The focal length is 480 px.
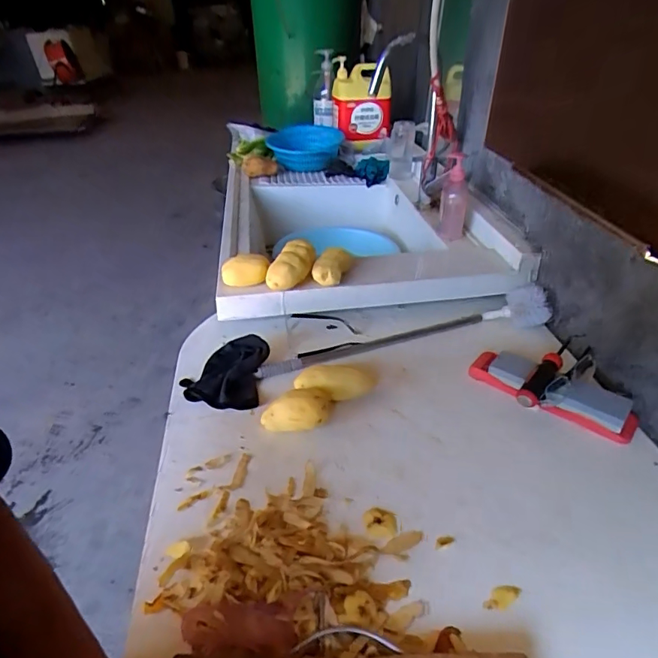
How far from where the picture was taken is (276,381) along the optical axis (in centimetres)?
79.9

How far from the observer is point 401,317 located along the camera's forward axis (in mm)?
963

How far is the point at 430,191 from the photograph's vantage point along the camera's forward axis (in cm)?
117.5

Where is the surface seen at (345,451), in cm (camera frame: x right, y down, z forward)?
(2.3, 17.0, 66.5)

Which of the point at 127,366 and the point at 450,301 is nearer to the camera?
the point at 450,301

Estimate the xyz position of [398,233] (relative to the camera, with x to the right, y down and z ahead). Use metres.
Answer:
(0.207, -0.285, 1.417)

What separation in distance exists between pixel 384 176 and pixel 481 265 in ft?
1.984

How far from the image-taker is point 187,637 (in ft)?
1.577

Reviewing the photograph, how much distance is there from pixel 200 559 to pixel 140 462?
127.4cm

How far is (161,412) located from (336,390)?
4.029 ft

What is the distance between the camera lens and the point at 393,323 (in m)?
0.967

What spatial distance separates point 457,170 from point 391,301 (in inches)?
13.48

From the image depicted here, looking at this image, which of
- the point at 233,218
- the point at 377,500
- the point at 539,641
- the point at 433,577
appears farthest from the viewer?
the point at 233,218

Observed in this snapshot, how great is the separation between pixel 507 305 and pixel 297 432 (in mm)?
481

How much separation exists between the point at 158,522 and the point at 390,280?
0.556 meters

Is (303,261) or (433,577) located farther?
(303,261)

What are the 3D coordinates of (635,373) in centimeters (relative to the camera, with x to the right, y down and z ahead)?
(44.8, 6.5, 69.7)

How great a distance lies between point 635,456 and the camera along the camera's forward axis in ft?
2.154

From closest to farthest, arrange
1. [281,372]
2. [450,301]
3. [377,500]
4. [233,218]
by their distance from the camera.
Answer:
[377,500] < [281,372] < [450,301] < [233,218]

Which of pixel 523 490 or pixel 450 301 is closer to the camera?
pixel 523 490

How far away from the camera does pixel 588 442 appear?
0.667 metres

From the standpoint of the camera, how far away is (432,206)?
1.223m

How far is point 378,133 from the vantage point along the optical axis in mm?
1575
